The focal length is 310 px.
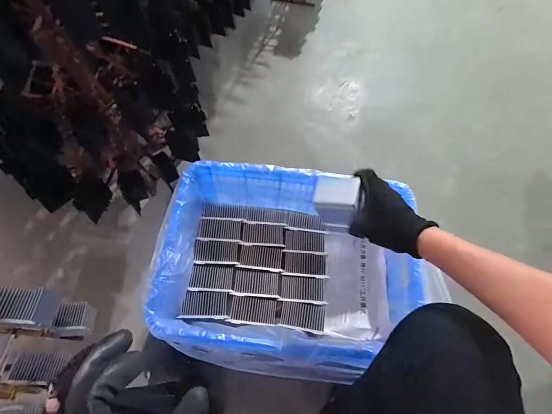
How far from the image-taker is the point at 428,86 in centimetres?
116.3

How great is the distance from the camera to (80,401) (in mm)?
192

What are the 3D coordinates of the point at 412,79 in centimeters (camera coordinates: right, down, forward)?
(52.7, -49.1, 118.4)

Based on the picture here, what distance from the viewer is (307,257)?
700mm

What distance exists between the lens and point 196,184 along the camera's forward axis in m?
0.658

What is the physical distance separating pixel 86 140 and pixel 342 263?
0.699m

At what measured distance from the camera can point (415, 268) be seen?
0.571 m

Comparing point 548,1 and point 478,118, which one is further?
point 548,1

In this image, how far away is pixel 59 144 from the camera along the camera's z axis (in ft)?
2.331

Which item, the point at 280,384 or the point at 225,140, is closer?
the point at 280,384

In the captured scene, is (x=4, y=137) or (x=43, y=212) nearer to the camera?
(x=4, y=137)

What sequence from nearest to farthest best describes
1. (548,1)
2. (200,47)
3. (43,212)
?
1. (43,212)
2. (200,47)
3. (548,1)

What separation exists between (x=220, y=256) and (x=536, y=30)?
1635mm

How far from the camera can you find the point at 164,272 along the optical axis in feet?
1.817

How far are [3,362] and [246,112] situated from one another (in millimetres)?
892

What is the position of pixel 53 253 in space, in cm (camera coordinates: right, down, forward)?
(-59.0, 12.2, 81.2)

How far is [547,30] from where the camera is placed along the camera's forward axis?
1.295 m

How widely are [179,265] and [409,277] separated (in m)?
0.435

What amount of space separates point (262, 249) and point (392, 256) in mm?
294

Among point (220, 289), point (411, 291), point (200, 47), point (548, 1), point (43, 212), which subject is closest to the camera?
point (411, 291)

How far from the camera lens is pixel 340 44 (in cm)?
126.0

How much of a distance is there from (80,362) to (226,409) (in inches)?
21.76

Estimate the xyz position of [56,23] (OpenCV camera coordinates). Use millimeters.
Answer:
(-420, -351, 587)
